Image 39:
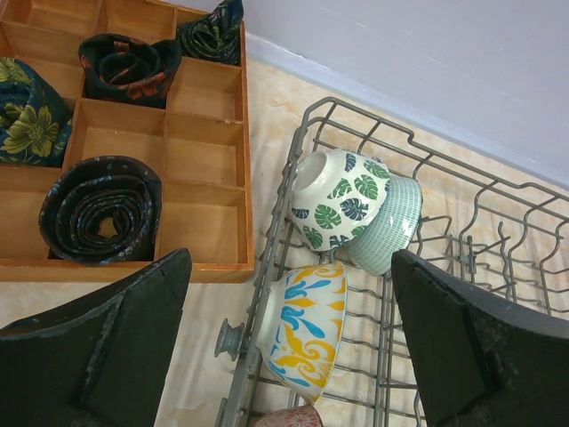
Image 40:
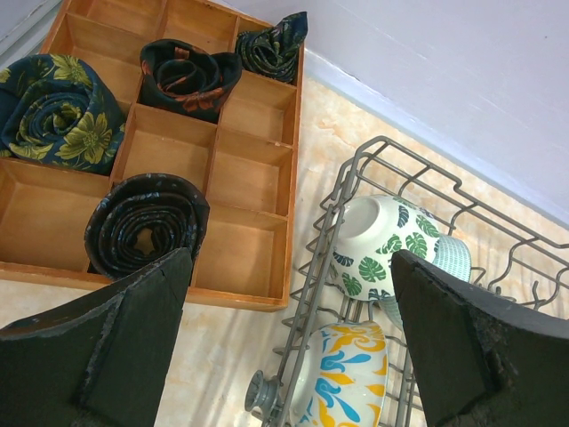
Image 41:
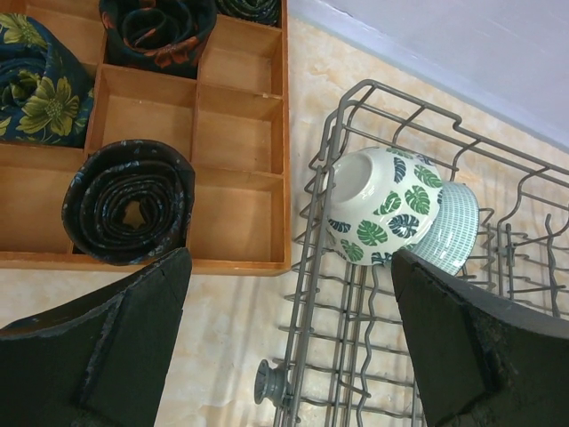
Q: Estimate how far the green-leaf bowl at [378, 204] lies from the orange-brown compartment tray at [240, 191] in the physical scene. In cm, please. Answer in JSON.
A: {"estimate_cm": 14.2}
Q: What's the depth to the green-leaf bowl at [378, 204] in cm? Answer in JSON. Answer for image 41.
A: {"estimate_cm": 27.8}
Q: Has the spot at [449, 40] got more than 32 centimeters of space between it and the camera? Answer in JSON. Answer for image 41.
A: {"estimate": true}
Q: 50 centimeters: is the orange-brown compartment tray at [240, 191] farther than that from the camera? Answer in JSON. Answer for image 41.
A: {"estimate": false}
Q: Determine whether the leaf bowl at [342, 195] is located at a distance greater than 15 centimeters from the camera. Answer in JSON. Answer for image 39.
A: {"estimate": true}
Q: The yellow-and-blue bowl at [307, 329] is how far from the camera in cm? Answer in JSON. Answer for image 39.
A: {"estimate_cm": 25.0}
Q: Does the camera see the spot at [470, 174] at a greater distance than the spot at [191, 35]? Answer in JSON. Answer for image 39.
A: {"estimate": true}
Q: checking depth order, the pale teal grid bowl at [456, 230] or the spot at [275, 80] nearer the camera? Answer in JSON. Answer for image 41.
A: {"estimate": "pale teal grid bowl at [456, 230]"}
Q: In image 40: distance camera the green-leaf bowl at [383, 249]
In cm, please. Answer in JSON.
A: {"estimate_cm": 31.0}
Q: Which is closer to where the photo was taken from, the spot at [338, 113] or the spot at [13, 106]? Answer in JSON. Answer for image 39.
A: {"estimate": "spot at [13, 106]"}
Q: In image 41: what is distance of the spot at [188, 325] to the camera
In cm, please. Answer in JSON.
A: {"estimate_cm": 30.6}
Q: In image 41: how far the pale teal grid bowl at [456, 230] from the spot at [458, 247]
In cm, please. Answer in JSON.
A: {"estimate_cm": 1.4}
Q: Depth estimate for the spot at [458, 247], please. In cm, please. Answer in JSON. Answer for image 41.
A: {"estimate_cm": 28.4}
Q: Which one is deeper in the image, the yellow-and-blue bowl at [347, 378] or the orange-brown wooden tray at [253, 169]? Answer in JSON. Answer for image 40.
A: {"estimate": "orange-brown wooden tray"}
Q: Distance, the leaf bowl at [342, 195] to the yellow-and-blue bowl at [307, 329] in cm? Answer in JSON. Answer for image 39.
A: {"estimate_cm": 12.7}
